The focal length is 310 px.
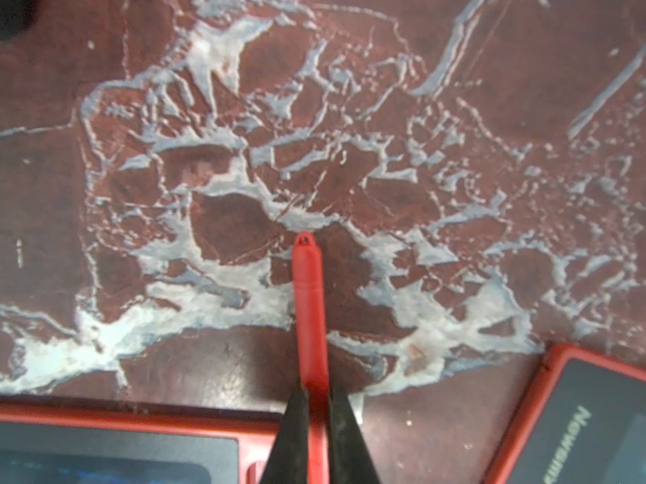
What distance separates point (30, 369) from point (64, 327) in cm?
1.9

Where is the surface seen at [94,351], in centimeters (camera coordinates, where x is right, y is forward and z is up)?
(-7.2, 9.8, -3.2)

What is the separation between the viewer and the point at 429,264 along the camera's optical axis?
0.305ft

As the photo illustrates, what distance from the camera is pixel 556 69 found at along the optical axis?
0.271ft

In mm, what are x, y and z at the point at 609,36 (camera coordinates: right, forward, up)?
(75, 81, 50)

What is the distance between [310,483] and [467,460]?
51 mm

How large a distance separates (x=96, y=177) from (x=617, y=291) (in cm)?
15.6

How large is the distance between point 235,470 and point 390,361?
60 millimetres

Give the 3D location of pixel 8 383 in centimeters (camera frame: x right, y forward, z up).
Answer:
(-10.2, 10.1, -4.3)

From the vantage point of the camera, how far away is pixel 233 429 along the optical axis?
10.0cm

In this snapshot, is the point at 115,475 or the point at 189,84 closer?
the point at 189,84

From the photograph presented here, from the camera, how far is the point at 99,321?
9.7 cm

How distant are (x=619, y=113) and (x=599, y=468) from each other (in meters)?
0.10

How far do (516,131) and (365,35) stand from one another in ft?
0.16

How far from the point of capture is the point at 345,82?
3.28 inches

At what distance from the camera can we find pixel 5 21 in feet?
0.24

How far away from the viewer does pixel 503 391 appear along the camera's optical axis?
101 mm

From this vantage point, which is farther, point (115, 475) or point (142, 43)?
point (115, 475)

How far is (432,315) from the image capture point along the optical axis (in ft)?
0.32

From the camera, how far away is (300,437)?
76mm
